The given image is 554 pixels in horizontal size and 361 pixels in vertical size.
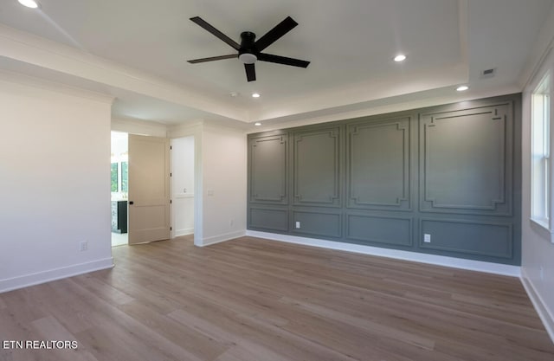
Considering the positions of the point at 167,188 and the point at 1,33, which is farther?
the point at 167,188

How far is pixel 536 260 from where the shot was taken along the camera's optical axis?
277cm

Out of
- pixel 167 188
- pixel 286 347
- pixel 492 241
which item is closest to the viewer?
pixel 286 347

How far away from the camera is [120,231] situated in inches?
256

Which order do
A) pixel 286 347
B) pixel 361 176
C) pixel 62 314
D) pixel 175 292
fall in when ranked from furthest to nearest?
pixel 361 176
pixel 175 292
pixel 62 314
pixel 286 347

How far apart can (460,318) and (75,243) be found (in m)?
4.66

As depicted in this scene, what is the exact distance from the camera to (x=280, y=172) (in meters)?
5.79

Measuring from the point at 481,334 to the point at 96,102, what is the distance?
5181 millimetres

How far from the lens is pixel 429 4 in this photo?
2299 mm

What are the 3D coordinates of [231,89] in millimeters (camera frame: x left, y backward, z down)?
(769, -4391, -1538)

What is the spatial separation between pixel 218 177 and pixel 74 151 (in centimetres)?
262

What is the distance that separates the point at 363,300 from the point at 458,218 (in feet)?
7.21

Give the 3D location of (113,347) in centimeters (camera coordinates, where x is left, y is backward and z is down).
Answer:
(127, -202, 130)

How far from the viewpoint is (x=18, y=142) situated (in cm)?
310

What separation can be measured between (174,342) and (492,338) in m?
2.62

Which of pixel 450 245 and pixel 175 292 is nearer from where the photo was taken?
pixel 175 292

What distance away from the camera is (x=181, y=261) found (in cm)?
422

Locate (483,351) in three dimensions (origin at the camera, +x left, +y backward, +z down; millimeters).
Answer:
(-1588, -1996, 1311)

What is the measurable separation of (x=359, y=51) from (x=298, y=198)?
3137 millimetres

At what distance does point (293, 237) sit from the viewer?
5.59 metres

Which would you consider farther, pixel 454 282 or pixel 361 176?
pixel 361 176

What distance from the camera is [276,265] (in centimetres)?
405

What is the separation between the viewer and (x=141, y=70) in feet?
11.8
